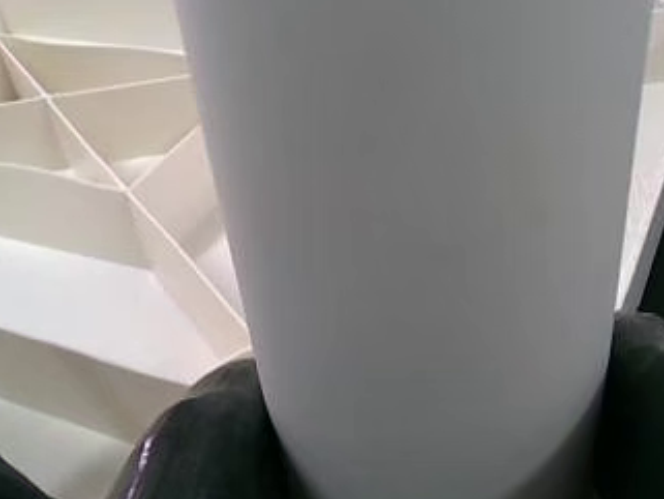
Depth estimate for the spot at pixel (394, 241), please. I need it in centimeters. Roughly is fine. Digits only.
Answer: 6
What is the direct line distance between the spot at pixel (551, 257) and the spot at pixel (267, 367), in centimeters? Roughly is fine. Digits only.
Answer: 3
What's the z-distance of the spot at pixel (168, 487) from the camera, in centimeters? Roughly is fine. Digits only.
Answer: 6
For this image, determine the depth of the spot at pixel (551, 257). I need it in centimeters. Roughly is fine. Digits only.
Answer: 6
Kindly provide the distance between the spot at pixel (404, 342) and the spot at pixel (259, 388). I need it in centimeters. Roughly is fine. Digits only.
Answer: 2
Depth of the spot at pixel (259, 388) from the viewer, in centimeters? Roughly is fine. Digits only.
Answer: 8
Tell me the distance between the camera and the spot at pixel (404, 342). I need it in centimeters. Roughly is fine. Digits only.
Answer: 6
